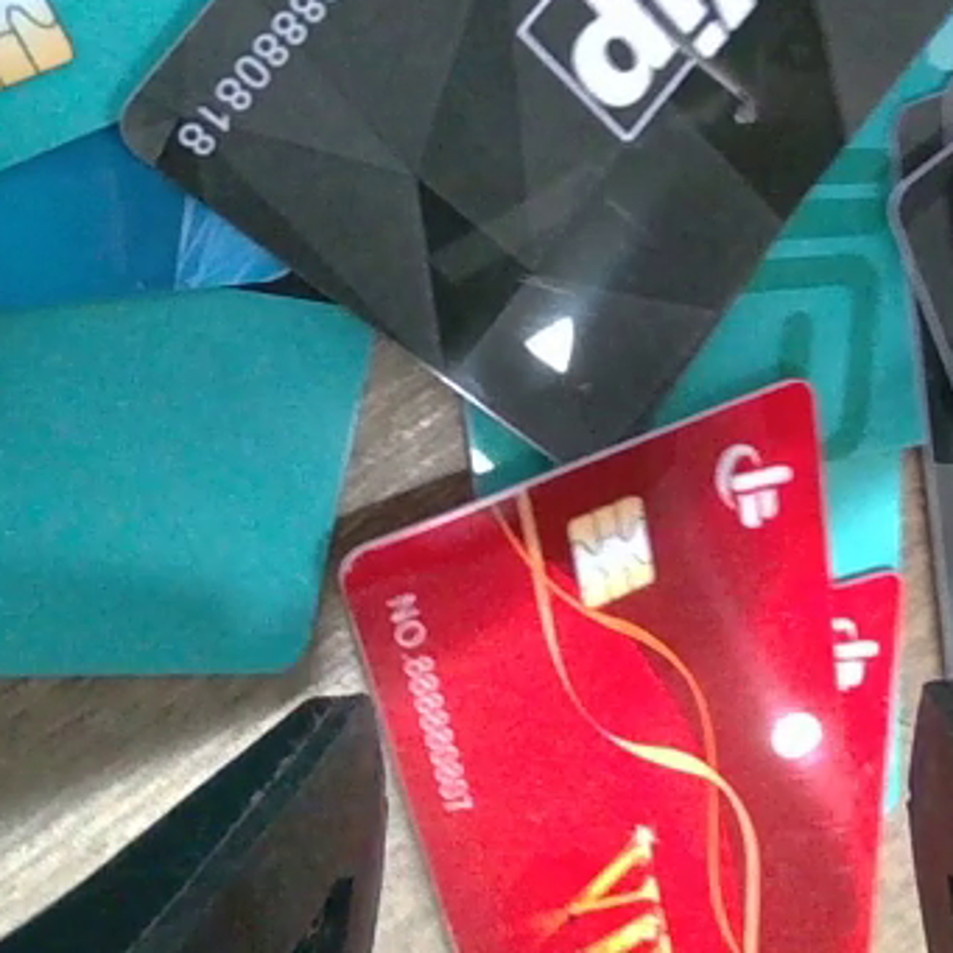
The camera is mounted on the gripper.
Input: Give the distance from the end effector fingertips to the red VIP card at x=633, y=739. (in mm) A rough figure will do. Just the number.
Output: 29
